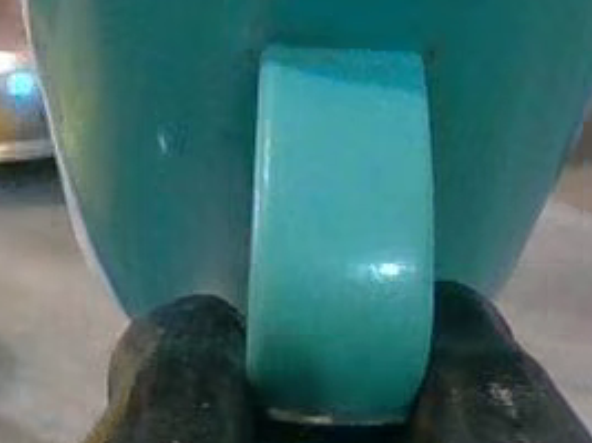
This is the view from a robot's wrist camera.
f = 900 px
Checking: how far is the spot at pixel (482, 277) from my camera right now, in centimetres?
12.6
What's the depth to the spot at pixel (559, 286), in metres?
0.292
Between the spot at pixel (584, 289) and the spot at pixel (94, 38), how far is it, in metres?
0.228
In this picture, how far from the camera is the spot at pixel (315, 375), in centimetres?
7.4
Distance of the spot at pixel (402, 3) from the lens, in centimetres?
8.2
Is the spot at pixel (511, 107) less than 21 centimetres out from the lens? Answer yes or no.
yes
